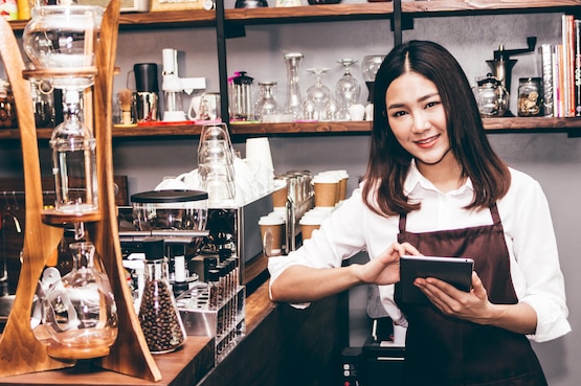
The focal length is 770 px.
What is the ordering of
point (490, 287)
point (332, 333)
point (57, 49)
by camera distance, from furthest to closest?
point (332, 333)
point (490, 287)
point (57, 49)

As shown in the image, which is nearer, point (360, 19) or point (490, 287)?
point (490, 287)

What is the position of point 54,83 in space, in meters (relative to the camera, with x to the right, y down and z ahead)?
(-0.41, -0.19, 1.34)

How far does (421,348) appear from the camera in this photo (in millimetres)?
1992

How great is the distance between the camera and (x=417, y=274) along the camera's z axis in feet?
5.65

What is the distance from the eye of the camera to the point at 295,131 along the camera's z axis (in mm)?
3103

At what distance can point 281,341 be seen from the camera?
214 cm

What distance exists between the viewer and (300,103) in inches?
131

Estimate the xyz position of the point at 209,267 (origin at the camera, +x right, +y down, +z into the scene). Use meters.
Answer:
(-0.20, 0.18, 1.88)

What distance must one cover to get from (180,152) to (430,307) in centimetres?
189

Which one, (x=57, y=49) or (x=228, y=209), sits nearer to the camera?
(x=57, y=49)

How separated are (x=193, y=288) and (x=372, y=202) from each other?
567 millimetres

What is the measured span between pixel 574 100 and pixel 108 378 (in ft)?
7.16

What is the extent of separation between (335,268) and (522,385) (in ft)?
1.78

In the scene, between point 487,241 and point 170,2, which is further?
point 170,2

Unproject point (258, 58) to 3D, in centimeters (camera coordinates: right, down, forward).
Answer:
(-14, -60, 346)

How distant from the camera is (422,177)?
2055 mm

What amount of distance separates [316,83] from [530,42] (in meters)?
0.88

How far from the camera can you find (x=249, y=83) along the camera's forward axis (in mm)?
3266

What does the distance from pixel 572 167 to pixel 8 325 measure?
2.51 metres

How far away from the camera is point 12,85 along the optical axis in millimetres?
1387

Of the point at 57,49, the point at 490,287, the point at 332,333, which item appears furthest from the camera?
the point at 332,333

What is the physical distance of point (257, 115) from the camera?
3.24 m
